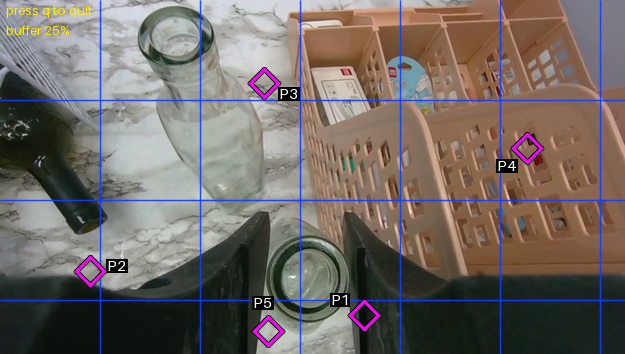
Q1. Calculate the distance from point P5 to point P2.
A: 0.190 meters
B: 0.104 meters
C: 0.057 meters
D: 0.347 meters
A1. A: 0.190 meters

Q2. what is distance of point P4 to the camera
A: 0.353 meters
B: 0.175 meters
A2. B: 0.175 meters

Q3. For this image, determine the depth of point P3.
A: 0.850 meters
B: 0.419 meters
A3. B: 0.419 meters

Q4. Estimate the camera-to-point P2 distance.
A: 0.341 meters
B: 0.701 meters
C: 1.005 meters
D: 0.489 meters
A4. A: 0.341 meters

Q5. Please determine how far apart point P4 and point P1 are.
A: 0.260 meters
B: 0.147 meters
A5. B: 0.147 meters

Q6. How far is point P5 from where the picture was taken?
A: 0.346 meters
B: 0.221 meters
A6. A: 0.346 meters

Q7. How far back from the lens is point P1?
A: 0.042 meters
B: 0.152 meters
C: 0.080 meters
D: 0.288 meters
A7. C: 0.080 meters

